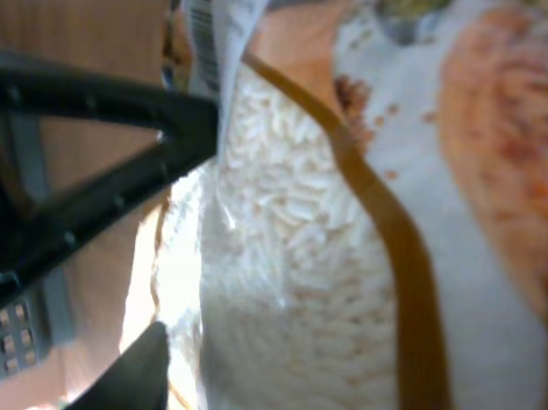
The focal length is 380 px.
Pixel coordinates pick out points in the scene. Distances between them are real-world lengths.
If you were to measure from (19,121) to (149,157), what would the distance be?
430 millimetres

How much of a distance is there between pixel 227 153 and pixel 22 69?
50 mm

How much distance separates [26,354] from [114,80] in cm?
50.4

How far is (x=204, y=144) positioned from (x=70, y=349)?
569 mm

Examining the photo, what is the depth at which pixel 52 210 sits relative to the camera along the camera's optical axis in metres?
0.099

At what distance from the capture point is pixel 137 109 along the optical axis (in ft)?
0.296

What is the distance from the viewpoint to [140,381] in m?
0.064

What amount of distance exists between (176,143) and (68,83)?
3.0 centimetres

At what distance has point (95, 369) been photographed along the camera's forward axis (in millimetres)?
383

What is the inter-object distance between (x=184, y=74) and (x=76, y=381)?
58.4cm

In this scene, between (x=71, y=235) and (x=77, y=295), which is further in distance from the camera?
(x=77, y=295)

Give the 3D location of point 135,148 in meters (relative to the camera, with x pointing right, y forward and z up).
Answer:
(-0.069, 0.180, 0.028)

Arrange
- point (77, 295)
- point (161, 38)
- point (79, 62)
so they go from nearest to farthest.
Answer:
point (161, 38) < point (79, 62) < point (77, 295)

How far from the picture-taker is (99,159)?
233 mm

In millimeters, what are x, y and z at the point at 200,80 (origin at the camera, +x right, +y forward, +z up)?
(-22, 112, 38)

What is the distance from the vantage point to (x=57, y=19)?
0.869 feet

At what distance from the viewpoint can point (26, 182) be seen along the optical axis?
43.7cm

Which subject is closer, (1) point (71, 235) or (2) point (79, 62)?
(1) point (71, 235)

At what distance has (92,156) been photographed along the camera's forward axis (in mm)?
248

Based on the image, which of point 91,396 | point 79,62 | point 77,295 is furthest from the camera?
point 77,295

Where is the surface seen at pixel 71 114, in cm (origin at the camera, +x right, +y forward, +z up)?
(-4.7, 8.3, 2.1)

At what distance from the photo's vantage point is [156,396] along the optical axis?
0.079 metres

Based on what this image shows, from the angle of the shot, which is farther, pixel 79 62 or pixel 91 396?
pixel 79 62
